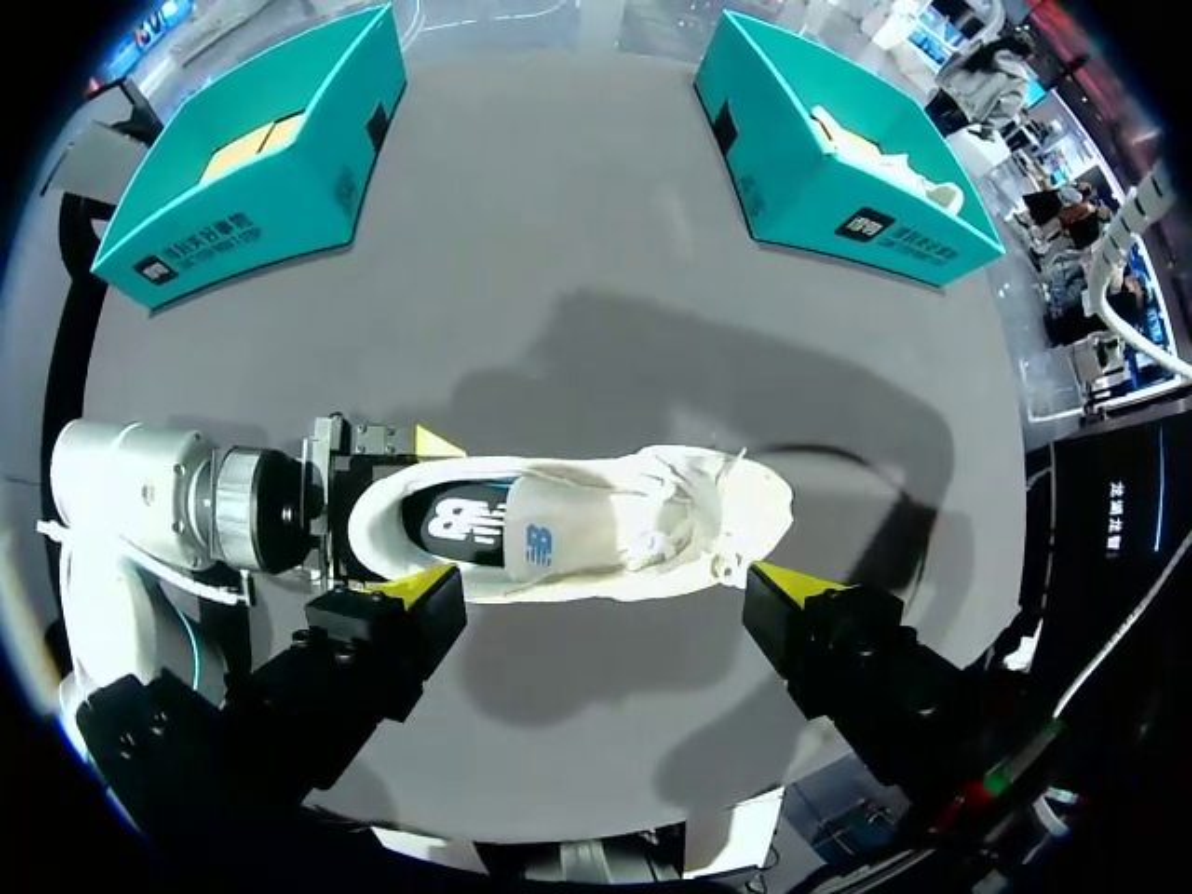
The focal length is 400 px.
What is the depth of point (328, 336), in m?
0.279
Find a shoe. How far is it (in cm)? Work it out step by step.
Pixel: (660, 522)
Edges: (567, 461), (575, 598)
Apparent size = √((575 - 567)² + (598 - 461)²) = 137 px
Real size ≈ 7.6 cm
Distance = focal length × real size / apparent size = 400 × 7.6 / 137 = 22.2 cm
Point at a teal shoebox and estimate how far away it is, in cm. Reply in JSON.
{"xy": [809, 200], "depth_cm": 27.3}
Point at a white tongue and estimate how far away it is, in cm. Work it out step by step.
Pixel: (565, 529)
Edges: (584, 572), (590, 486)
Apparent size = √((590 - 584)² + (572 - 486)²) = 86 px
Real size ≈ 4.7 cm
Distance = focal length × real size / apparent size = 400 × 4.7 / 86 = 21.9 cm
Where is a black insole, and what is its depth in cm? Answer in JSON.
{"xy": [453, 520], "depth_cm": 23.7}
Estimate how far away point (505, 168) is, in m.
0.323
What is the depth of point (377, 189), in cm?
30.1
